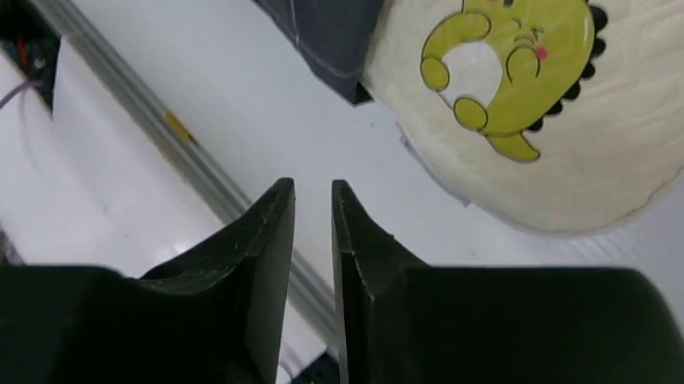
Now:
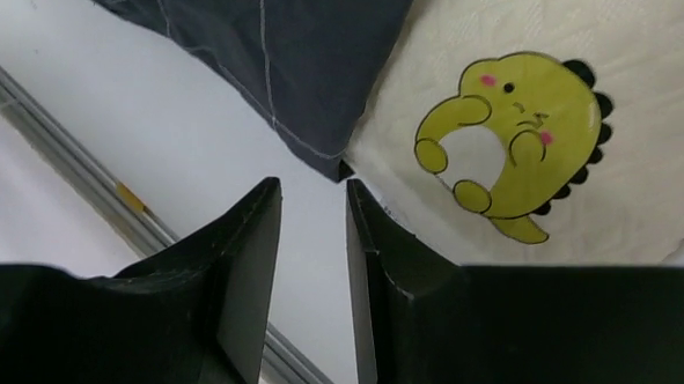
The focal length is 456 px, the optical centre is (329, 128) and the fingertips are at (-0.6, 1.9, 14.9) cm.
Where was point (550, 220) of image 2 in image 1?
[542, 137]
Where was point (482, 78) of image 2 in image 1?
out of view
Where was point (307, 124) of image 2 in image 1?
[326, 43]
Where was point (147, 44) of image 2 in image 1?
out of view
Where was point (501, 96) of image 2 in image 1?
[501, 11]
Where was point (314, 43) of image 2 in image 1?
out of view
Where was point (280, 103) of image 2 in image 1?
[302, 22]
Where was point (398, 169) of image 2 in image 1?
[406, 89]
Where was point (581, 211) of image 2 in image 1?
[572, 128]
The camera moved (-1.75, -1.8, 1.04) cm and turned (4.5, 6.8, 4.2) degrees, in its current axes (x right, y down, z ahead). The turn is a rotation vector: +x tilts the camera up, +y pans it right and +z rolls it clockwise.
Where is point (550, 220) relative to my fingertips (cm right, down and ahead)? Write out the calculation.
In image 1: (542, 137)
Lens distortion: small
Without the rotation = (542, 137) rotated by (-4.5, -6.8, -4.2) degrees = (481, 159)
Shift in x = 481 - 550 = -69 px
Pixels from centre = 481 - 329 = 152 px
Depth = (focal length · move right - pixels from centre · move ahead) / shift = (456 · (-1.75) - 152 · 1.04) / (-69) = (-798 - 158.08) / (-69) = -956.08 / (-69) = 13.9 cm
Right of the camera = (x - centre x) · depth / focal length = (550 - 329) · 13.9 / 456 = 6.7 cm
Down from the camera = (y - centre y) · depth / focal length = (220 - 128) · 13.9 / 456 = 2.8 cm
Offset = (right, down, depth) - fingertips = (6.7, 2.8, 13.9) - (-0.6, 1.9, 14.9) = (7.3, 0.9, -1.0) cm
Would the fingertips close on that exact spot? no
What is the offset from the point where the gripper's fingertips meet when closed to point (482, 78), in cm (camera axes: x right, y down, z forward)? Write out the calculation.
In image 1: out of view, so can't triangulate
Depth by eye ≈ 13.4 cm
Right of the camera = (x - centre x) · depth / focal length = (482 - 329) · 13.4 / 456 = 4.5 cm
Down from the camera = (y - centre y) · depth / focal length = (78 - 128) · 13.4 / 456 = -1.5 cm
Offset = (right, down, depth) - fingertips = (4.5, -1.5, 13.4) - (-0.6, 1.9, 14.9) = (5.1, -3.4, -1.5) cm
Would the fingertips close on that exact spot? no
